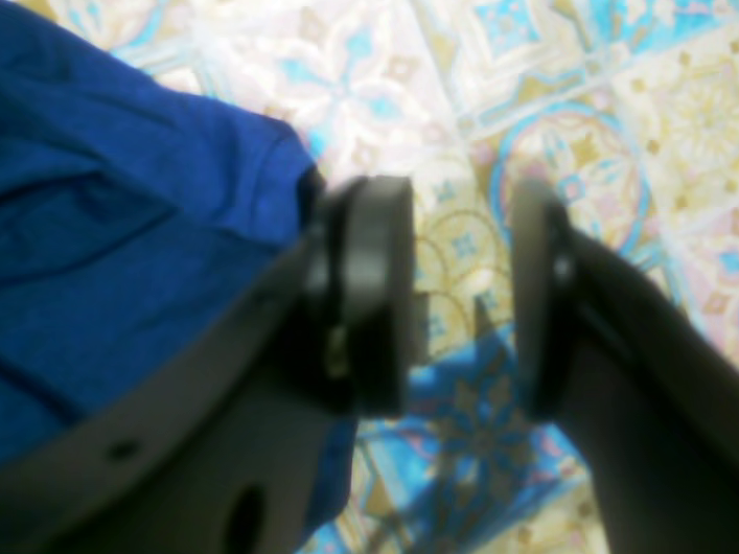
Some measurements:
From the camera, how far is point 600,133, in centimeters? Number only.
27.9
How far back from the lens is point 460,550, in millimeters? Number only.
274
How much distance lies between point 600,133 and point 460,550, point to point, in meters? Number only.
0.217
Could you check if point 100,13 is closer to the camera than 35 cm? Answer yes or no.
Yes.
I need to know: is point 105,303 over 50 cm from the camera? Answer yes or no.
No.
